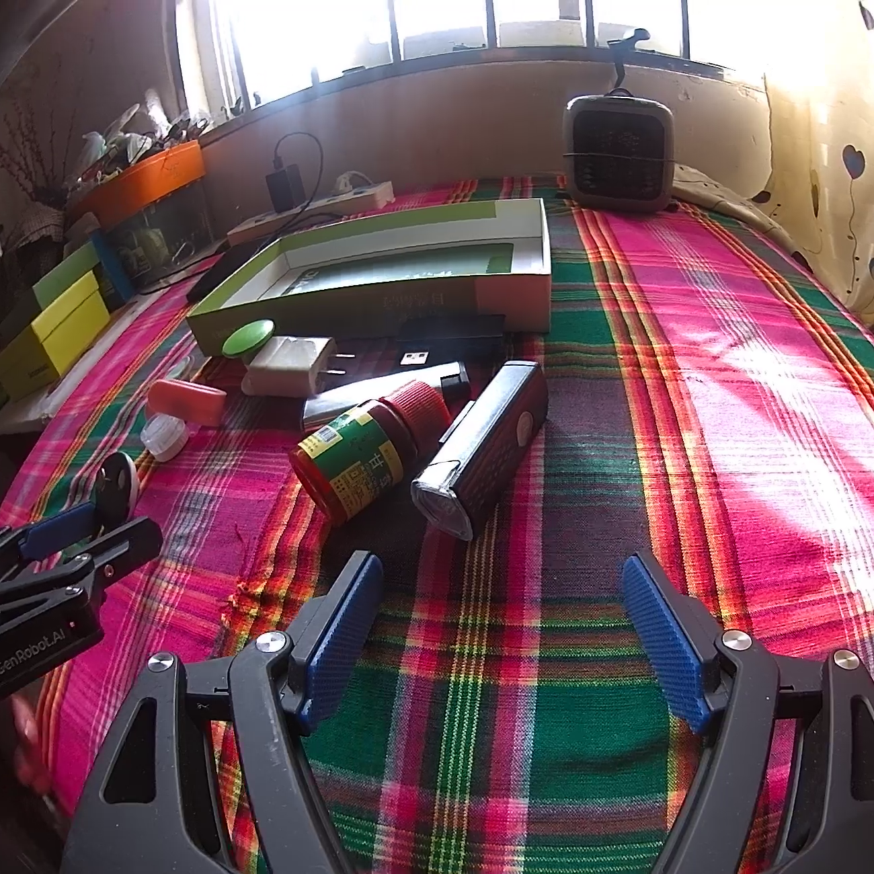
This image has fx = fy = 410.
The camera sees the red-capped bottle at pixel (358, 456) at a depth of 5.0 in.
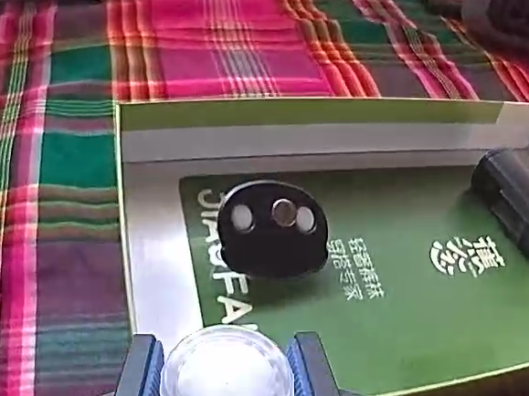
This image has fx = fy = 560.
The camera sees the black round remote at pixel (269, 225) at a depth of 8.6 in.
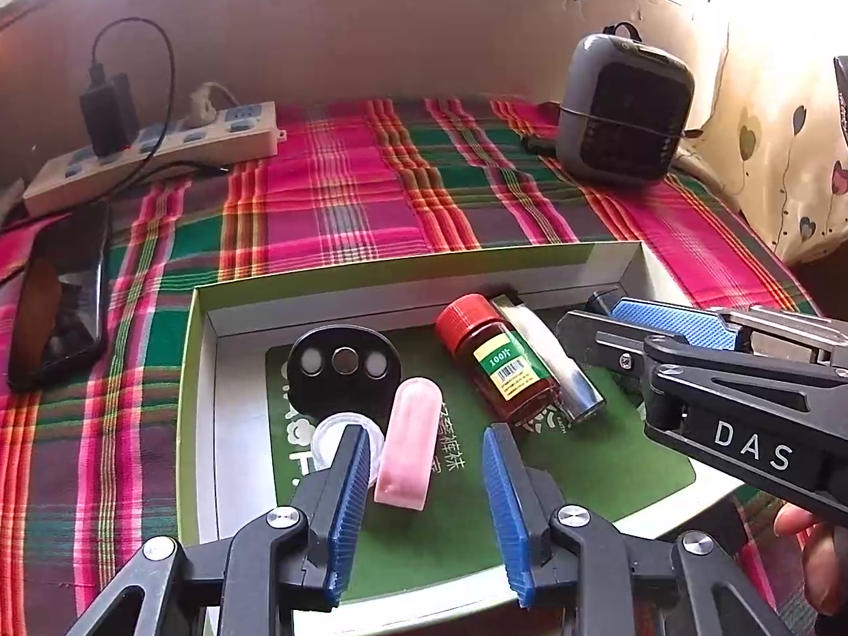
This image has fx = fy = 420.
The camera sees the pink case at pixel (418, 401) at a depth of 6.0 in.
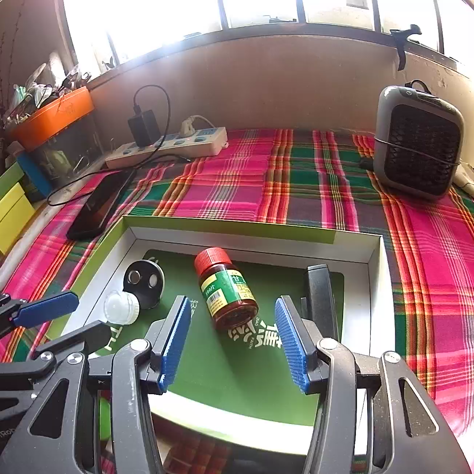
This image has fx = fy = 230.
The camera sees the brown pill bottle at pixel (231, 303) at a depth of 5.3 in.
